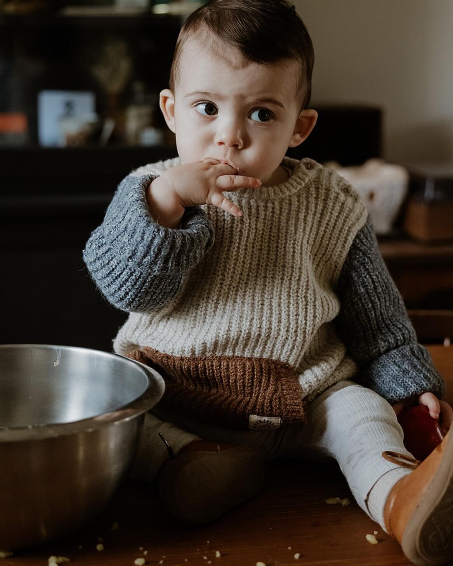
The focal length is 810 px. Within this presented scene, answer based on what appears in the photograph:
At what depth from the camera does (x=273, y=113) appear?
0.91 metres

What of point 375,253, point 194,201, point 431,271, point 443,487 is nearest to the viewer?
point 443,487

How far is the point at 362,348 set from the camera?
1.04 meters

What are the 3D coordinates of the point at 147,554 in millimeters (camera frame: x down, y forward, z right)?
(249, 751, -72)

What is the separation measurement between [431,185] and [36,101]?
1163 millimetres

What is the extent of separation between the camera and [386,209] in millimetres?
2172

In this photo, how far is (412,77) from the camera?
2585mm

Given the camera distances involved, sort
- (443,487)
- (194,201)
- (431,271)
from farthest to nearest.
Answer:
(431,271)
(194,201)
(443,487)

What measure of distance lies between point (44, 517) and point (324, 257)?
47 centimetres

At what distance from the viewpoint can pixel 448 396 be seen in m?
1.14

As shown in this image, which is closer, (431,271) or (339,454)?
(339,454)

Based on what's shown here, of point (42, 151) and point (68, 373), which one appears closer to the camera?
point (68, 373)

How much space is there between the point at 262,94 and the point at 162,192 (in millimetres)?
153

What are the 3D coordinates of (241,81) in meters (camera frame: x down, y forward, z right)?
(-0.22, 0.88, 0.02)

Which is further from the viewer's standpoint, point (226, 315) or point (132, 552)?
point (226, 315)

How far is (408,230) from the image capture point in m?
2.23

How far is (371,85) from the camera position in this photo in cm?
257

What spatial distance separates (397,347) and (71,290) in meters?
1.34

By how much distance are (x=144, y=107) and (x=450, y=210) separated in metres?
0.92

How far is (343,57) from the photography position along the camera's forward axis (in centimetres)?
253

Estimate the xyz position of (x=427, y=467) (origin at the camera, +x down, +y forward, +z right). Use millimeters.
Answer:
(167, 738, 182)

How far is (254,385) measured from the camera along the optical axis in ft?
3.04

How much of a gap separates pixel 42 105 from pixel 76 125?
15cm
